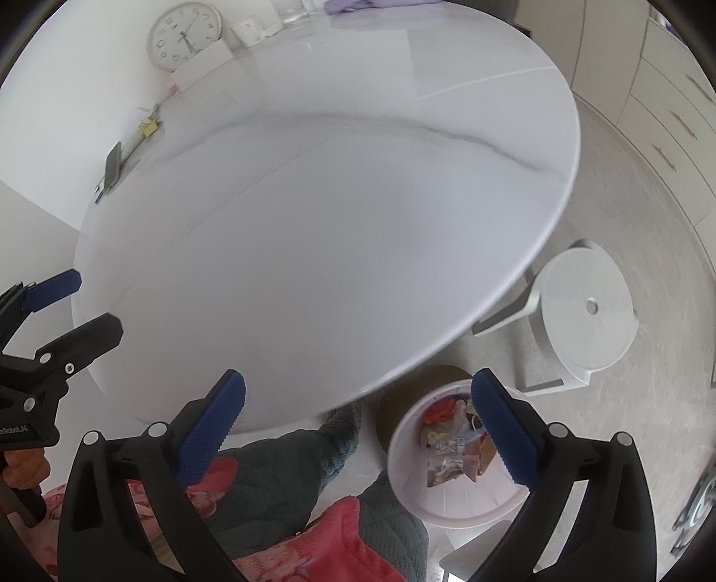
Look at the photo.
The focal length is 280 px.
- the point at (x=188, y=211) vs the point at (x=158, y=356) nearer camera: the point at (x=158, y=356)
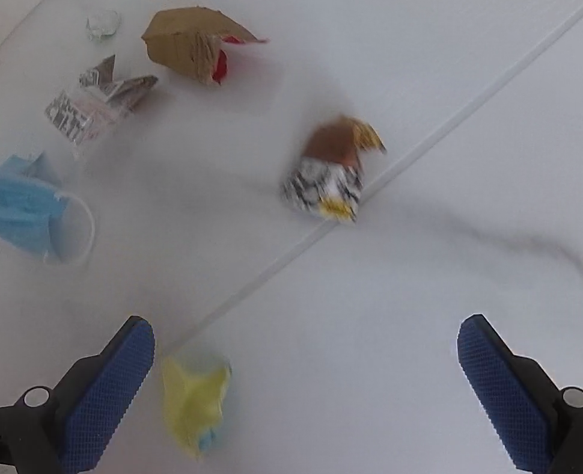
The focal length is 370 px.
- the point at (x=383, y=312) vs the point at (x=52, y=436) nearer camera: the point at (x=52, y=436)
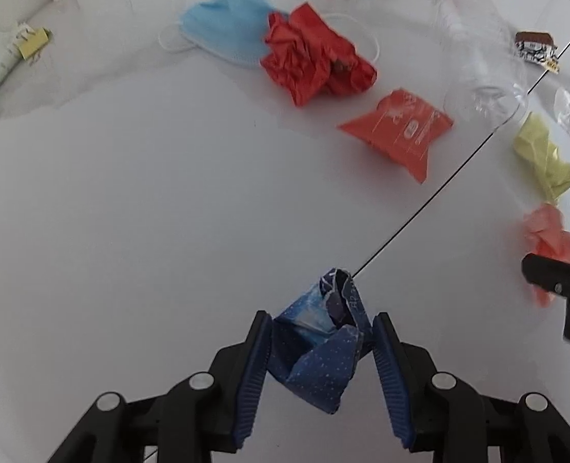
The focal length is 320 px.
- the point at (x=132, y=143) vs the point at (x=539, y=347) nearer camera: the point at (x=539, y=347)
